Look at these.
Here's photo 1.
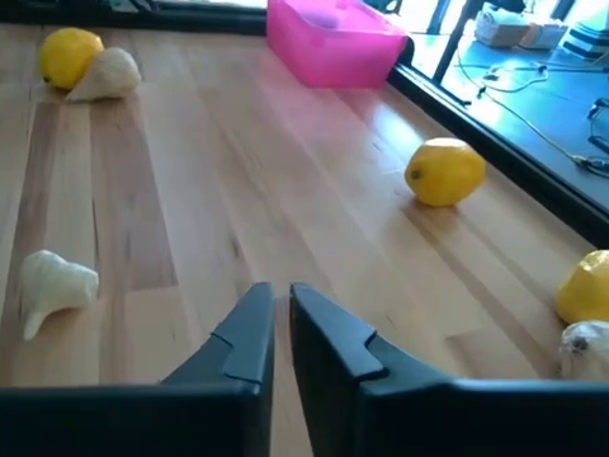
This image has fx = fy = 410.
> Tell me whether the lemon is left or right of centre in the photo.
right
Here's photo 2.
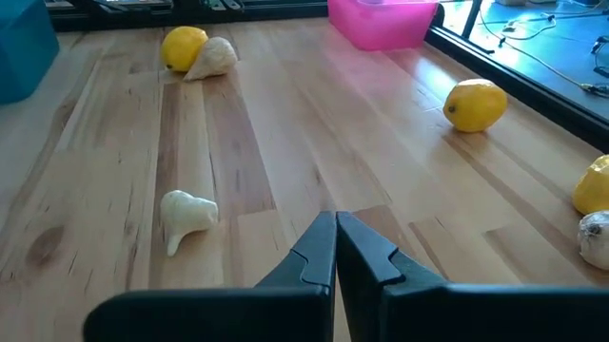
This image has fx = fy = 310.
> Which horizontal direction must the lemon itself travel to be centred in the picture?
left
